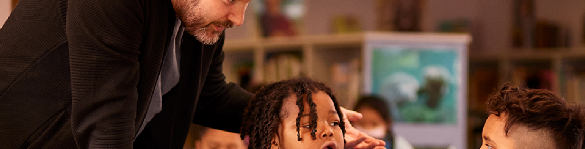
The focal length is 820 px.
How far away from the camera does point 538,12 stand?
23.5 feet

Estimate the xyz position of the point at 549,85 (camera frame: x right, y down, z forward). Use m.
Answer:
(2.10, 0.09, 6.59)

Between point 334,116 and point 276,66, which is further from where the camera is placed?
point 276,66

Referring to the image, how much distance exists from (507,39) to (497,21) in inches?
7.6

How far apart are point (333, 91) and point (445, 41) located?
355 centimetres

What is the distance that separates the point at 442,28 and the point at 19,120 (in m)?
6.28

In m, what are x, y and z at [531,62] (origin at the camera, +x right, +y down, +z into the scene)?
(2.07, -0.11, 7.01)

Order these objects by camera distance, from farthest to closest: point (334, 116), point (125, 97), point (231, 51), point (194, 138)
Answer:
point (231, 51) > point (194, 138) > point (334, 116) > point (125, 97)

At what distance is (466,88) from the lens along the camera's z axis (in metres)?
5.34

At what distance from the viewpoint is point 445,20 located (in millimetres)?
7637

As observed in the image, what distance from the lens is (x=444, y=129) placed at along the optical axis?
5264mm

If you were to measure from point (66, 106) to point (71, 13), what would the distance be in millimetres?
220

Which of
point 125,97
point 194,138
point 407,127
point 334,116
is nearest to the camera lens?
point 125,97

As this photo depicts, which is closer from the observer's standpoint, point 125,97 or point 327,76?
point 125,97

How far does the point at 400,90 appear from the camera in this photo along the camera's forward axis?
5282 mm

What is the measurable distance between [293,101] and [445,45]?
3693mm

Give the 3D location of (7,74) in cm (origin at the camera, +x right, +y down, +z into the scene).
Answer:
(-54, 0, 161)

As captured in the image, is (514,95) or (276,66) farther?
(276,66)

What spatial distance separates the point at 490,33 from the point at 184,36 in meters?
6.29

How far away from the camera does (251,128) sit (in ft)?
6.00

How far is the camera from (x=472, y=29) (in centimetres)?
770

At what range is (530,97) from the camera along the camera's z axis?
5.02 feet

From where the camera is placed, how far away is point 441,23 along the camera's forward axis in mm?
7596
